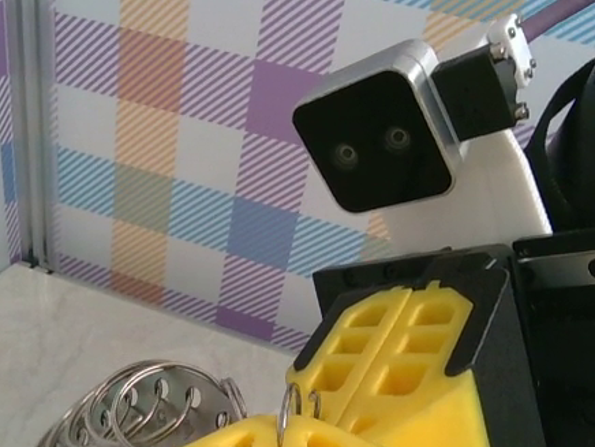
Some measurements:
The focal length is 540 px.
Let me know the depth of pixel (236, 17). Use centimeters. The camera is 61.3 cm from pixel (236, 17).
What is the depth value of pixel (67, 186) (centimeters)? Somewhere near 76.3 cm.
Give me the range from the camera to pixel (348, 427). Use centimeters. Maybe 11.1 cm.
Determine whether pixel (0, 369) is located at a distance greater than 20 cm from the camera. Yes.
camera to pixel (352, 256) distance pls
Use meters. Depth: 0.696 m.
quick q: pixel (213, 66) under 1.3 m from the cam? Yes.
